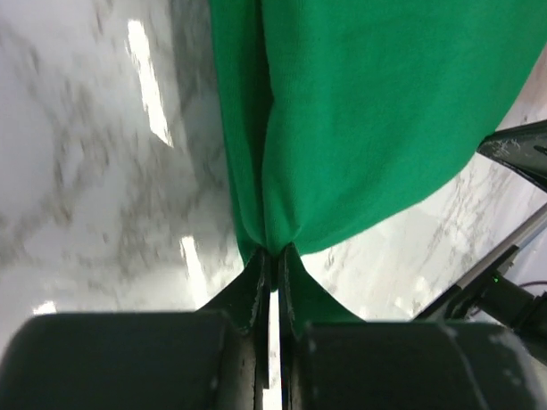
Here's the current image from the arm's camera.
Depth comparison between the surface at x=72, y=41 and the surface at x=180, y=211: which is farther? Reply in plain English.

The surface at x=180, y=211, it's more distant.

Am I right that the surface at x=51, y=34 is closer to the camera than the surface at x=294, y=174, or not? Answer yes or no.

Yes

How long would a straight line from the surface at x=180, y=211 to the surface at x=72, y=41 be in m? Reply in plain English.

0.064 metres or so.

Can you tell how far the surface at x=283, y=110 is from the camera in m? Reply in plain English.

I'd estimate 0.126 metres.

Please estimate how far the surface at x=294, y=174 lies from the surface at x=459, y=167. Use m. Reply in plain English.

Approximately 0.189 metres.

What distance is the surface at x=459, y=167 from the camera at in m? Reply in plain English.

Close to 0.268 metres.

Can you measure the surface at x=51, y=34 to the surface at x=473, y=170 in m? Reply in plain English.

Best guess: 0.311 metres.

How far back from the lens is the surface at x=473, y=170 in m? Reply in plain English.

The depth is 0.297 metres.

